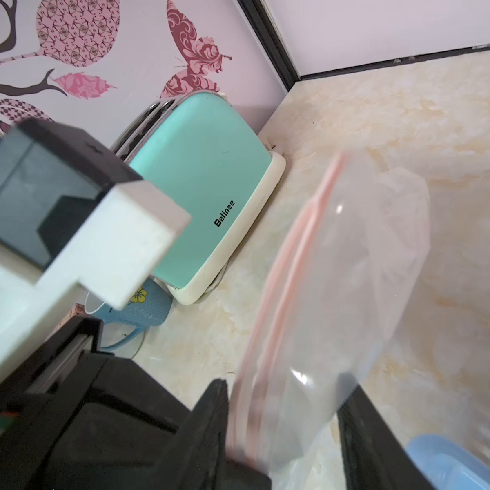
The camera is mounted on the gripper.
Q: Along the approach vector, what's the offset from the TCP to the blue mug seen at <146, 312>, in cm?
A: It's 26.5 cm.
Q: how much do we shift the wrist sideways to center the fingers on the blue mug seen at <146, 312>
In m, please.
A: Estimate: 0.211 m left.
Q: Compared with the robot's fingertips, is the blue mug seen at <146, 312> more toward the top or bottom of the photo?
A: The blue mug seen at <146, 312> is closer to the top edge than the robot's fingertips.
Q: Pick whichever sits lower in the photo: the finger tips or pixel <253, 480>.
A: Pixel <253, 480> is lower in the photo.
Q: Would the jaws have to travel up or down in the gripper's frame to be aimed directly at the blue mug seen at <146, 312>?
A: Move the gripper down.
